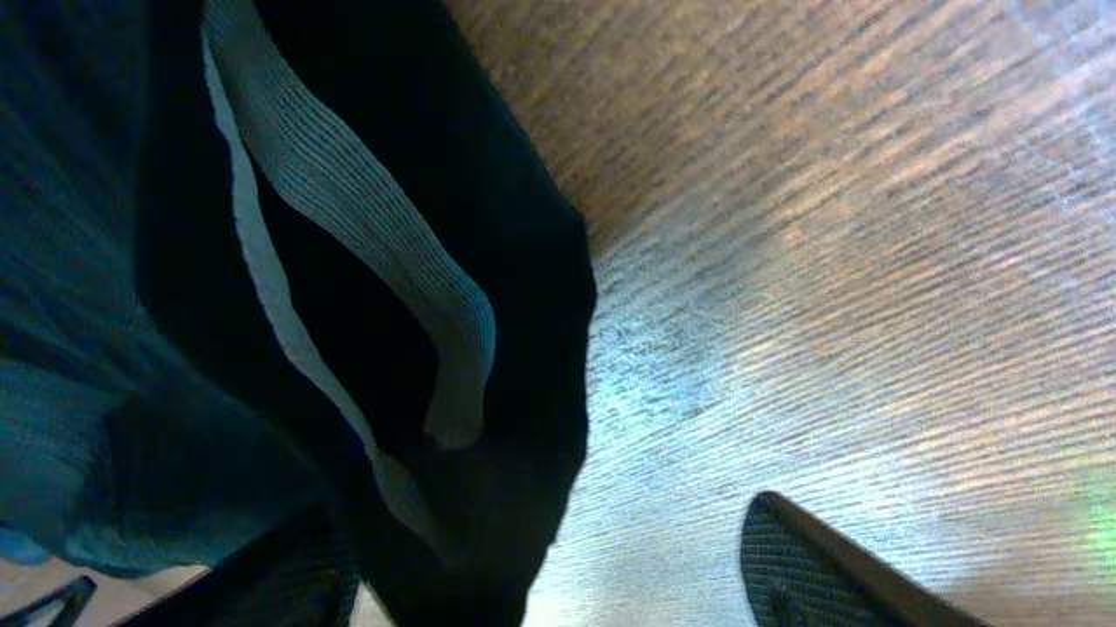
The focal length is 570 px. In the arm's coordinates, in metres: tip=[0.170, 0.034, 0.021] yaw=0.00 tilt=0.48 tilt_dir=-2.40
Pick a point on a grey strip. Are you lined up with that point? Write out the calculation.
Grey strip: pixel (319, 166)
Going straight down, the gripper lands at: (614, 370)
Gap right in the image: about -0.049 m
Gap up in the image: about 0.046 m
Image right, in the arm's axes = (cos(yaw), sin(yaw)) = (cos(0.00), sin(0.00)) = (1.000, 0.000)
Image up, in the arm's axes = (-sin(yaw), cos(yaw)) = (0.000, 1.000)
Move = gap right * image right + gap up * image up = -0.049 * (1.000, 0.000) + 0.046 * (0.000, 1.000) = (-0.049, 0.046) m
Goal = tip + move = (0.170, 0.034) + (-0.049, 0.046) = (0.121, 0.080) m
Distance to move = sqrt((-0.049)^2 + 0.046^2) = 0.067 m
Lined up (within 0.02 m)? 0.067 >= 0.02, so no
